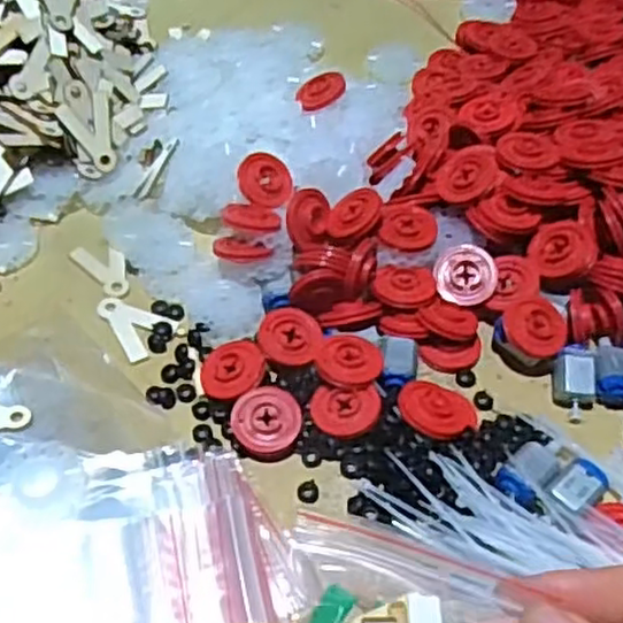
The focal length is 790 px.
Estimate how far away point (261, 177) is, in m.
0.442
